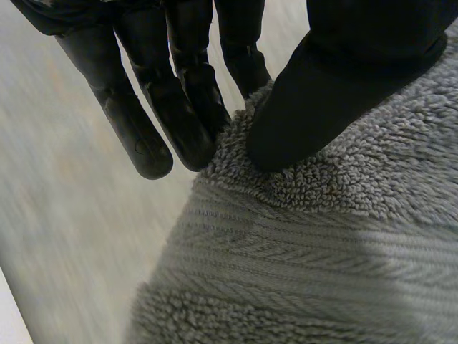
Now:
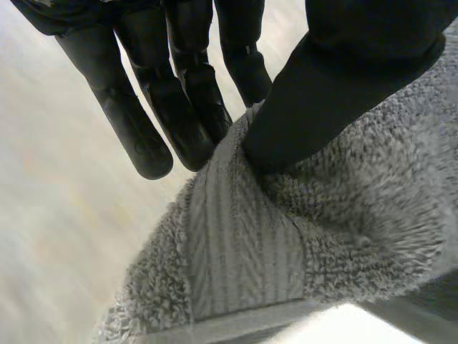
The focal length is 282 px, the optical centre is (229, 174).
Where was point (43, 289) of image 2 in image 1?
[67, 215]
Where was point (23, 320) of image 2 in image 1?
[48, 238]
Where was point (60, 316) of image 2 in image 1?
[79, 241]
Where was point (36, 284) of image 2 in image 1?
[62, 209]
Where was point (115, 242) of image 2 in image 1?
[136, 185]
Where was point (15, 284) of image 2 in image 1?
[44, 206]
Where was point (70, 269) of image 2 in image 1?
[93, 202]
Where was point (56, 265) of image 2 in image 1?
[81, 196]
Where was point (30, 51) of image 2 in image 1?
out of view
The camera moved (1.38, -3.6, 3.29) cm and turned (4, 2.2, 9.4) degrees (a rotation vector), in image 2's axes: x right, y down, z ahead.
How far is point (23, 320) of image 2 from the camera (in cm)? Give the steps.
Same point in image 1: (48, 238)
Lens distortion: small
Without the rotation = (48, 238) rotated by (-4, -2.2, -9.4) degrees = (43, 292)
Shift in y = 292 - 320 = -28 px
Pixels from centre = 292 - 174 = 118 px
Depth = (focal length · move down - pixels from centre · move ahead) / shift = (282 · (-3.6) - 118 · 3.29) / (-28) = (-1015.2 - 388.22) / (-28) = -1403.42 / (-28) = 50.1 cm
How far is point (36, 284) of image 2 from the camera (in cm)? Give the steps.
Same point in image 1: (62, 209)
Lens distortion: small
Without the rotation = (62, 209) rotated by (-4, -2.2, -9.4) degrees = (54, 259)
Shift in y = 259 - 284 = -25 px
Pixels from centre = 259 - 174 = 85 px
Depth = (focal length · move down - pixels from centre · move ahead) / shift = (282 · (-3.6) - 85 · 3.29) / (-25) = (-1015.2 - 279.65) / (-25) = -1294.85 / (-25) = 51.8 cm
